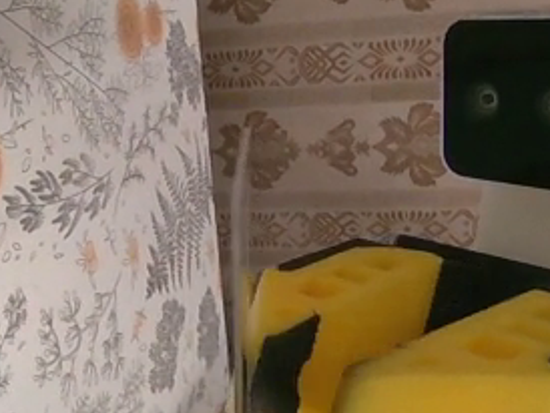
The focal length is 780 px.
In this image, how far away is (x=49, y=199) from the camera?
354 millimetres

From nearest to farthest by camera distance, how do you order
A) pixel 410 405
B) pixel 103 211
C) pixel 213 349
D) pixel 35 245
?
pixel 410 405 < pixel 35 245 < pixel 103 211 < pixel 213 349

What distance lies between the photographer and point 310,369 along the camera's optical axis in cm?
14.5

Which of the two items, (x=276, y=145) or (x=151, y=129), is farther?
(x=276, y=145)

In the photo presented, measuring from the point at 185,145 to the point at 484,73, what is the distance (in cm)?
37.0

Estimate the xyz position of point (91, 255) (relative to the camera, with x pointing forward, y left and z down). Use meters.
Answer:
(0.397, 0.095, 0.025)

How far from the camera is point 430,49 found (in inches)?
24.13

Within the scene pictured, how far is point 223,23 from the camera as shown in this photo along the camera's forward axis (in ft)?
2.108

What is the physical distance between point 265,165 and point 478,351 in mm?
533

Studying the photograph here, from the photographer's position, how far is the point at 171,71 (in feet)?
1.700

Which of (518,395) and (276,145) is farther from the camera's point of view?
(276,145)

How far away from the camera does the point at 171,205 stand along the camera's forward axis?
0.515 metres

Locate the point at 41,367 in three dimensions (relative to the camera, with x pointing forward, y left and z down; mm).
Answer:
(345, 105, 72)

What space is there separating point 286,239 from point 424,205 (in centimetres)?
12.0

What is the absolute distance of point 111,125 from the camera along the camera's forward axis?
0.424m

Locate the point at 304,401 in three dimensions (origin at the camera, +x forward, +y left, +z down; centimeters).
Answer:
(14.4, -0.5, 3.5)

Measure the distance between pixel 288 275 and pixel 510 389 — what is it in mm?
55

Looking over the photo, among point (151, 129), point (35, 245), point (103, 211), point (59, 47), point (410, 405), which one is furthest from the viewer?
point (151, 129)

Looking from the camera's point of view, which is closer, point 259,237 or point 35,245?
point 35,245

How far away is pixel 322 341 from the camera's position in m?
0.147

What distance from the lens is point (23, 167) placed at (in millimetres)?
332

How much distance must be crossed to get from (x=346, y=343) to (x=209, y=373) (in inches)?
17.87

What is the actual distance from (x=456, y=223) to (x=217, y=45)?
24.4cm
